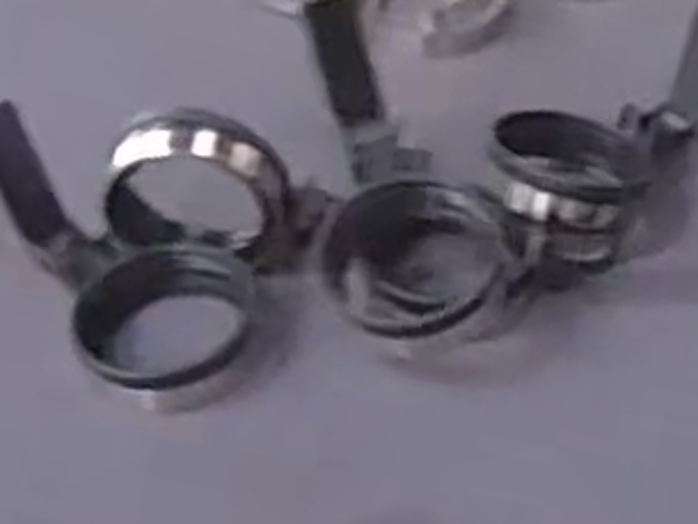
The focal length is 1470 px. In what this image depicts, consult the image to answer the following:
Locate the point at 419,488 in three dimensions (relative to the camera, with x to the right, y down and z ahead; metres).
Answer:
(0.026, 0.085, 0.550)

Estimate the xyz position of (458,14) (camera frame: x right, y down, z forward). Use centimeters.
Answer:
(5.4, -12.1, 73.1)

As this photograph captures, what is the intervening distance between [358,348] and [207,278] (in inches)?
2.67

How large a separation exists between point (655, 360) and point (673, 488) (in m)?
0.06

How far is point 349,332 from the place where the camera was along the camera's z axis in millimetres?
584

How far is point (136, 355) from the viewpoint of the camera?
0.59m

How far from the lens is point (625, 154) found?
61.0 cm

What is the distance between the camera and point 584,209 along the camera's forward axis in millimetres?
605

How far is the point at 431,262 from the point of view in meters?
0.61

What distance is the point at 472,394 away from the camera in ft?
1.87

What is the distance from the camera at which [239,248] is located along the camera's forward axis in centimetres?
61.0

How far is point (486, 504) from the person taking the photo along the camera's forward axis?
541 mm

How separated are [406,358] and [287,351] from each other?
0.153 feet

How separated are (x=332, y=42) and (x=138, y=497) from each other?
18.4cm

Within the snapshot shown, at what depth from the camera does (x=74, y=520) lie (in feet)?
1.79

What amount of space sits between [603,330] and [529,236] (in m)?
0.05

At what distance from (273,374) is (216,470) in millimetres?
45

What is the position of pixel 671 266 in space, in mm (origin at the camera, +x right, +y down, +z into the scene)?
(133, 1, 602)
